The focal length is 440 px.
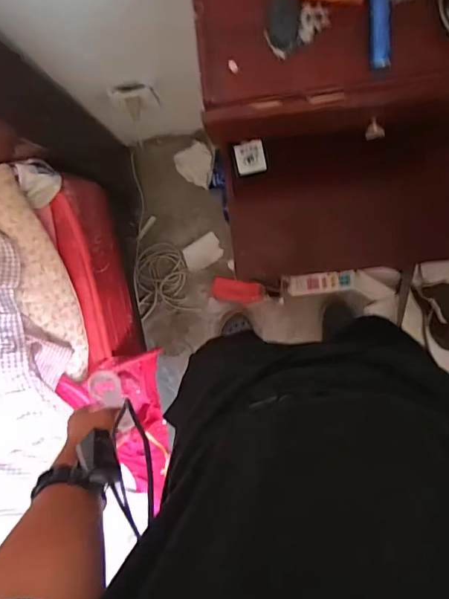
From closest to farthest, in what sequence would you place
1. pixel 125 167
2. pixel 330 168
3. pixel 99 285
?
pixel 330 168 < pixel 99 285 < pixel 125 167

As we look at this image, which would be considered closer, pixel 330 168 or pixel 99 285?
pixel 330 168

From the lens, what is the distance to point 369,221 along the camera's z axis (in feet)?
2.676

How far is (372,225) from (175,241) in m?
0.595

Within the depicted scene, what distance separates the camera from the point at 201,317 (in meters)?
1.236

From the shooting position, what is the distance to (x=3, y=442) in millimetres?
835

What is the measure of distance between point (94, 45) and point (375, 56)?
1.859ft

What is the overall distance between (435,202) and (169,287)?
0.711 meters

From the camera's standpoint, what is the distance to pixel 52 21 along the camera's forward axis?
82.6cm

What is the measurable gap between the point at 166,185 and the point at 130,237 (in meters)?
0.173

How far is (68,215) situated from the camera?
0.853m

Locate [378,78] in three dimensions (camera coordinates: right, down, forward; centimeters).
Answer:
(17.9, -25.1, 52.3)

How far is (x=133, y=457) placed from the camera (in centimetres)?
86.8

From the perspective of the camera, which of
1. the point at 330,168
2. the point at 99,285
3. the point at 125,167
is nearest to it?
the point at 330,168

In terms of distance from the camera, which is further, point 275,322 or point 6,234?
point 275,322

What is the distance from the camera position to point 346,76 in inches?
20.48

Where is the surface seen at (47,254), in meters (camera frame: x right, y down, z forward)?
(-0.315, -0.076, 0.829)

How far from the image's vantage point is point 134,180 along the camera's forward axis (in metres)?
1.210

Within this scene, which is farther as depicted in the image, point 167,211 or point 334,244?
point 167,211

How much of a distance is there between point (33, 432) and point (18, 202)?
41.0cm

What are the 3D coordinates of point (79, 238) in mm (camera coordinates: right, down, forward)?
(-267, -108, 860)

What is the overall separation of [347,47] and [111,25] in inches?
20.51

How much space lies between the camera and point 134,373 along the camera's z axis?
956 millimetres
